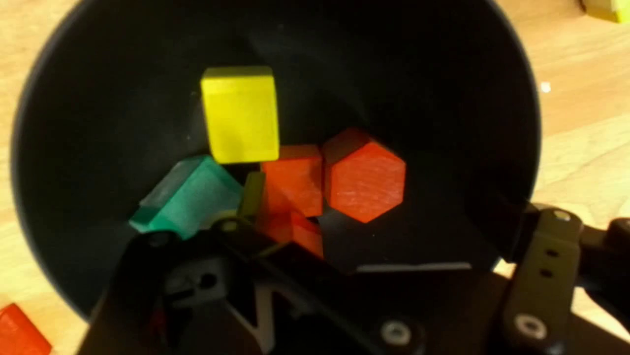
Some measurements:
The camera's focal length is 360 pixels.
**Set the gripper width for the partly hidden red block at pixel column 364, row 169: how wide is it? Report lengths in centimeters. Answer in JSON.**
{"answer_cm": 4.4}

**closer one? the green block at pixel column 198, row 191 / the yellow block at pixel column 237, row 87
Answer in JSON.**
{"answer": "yellow block"}

